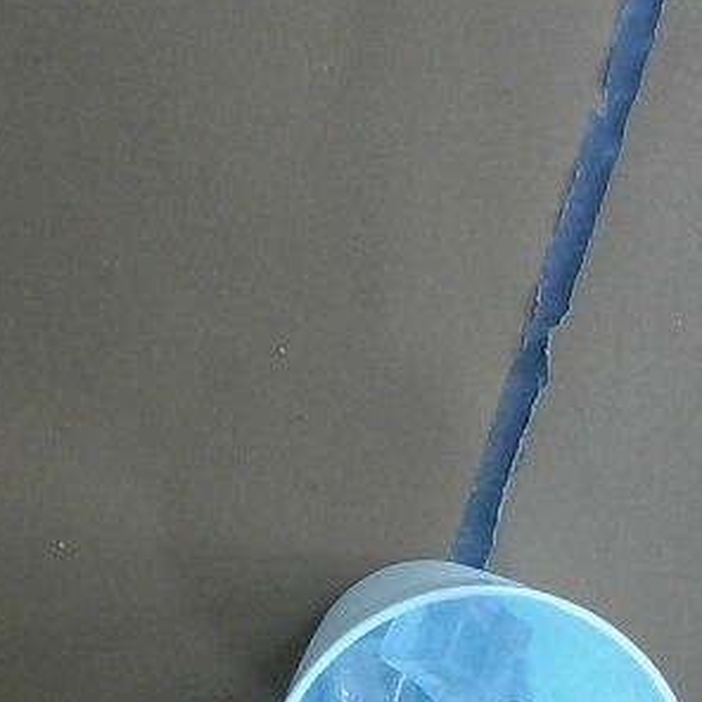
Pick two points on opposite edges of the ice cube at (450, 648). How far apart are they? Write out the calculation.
Physical size ≈ 3.3 cm
Edges: (382, 644), (522, 654)
Apparent size = sqrt((522 - 382)^2 + (654 - 644)^2) = 140 px
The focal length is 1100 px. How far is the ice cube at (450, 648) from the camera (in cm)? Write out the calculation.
Distance = focal length * physical size / apparent size = 1100 * 3.3 / 140 = 25.9 cm
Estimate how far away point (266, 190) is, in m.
0.27
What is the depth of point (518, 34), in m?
0.28
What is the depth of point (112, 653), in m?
0.27
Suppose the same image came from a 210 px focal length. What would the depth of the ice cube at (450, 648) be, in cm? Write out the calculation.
Distance = focal length * physical size / apparent size = 210 * 3.3 / 140 = 5.0 cm
